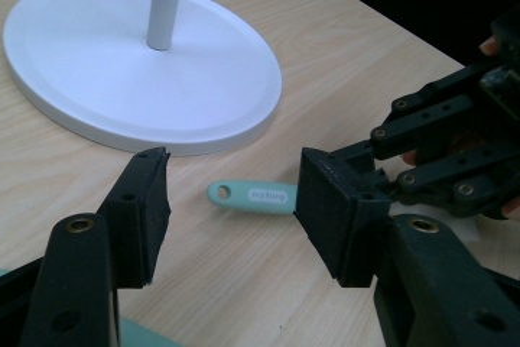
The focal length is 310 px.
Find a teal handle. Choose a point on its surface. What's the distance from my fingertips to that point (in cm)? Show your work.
Where the fingertips would meet: at (241, 179), depth ≈ 11.2 cm
Teal handle: at (246, 195), depth ≈ 16.8 cm
Forward = object depth - fingertip depth = 16.8 - 11.2 = 5.6 cm
Right of the fingertips ≈ 0.8 cm
Down from the fingertips ≈ 1.0 cm
Straight-line distance = sqrt(forward^2 + right^2 + down^2) = sqrt(5.6^2 + 0.8^2 + 1.0^2) = 5.7 cm
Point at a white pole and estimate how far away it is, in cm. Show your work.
Location: (165, 18)
Edges: (150, 23), (173, 26)
Apparent size = sqrt((173 - 150)^2 + (26 - 23)^2) = 23 px
Physical size ≈ 1.7 cm
Depth = focal length * physical size / apparent size = 310 * 1.7 / 23 = 22.9 cm
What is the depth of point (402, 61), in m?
0.382
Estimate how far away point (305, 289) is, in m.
0.168
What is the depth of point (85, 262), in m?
0.062
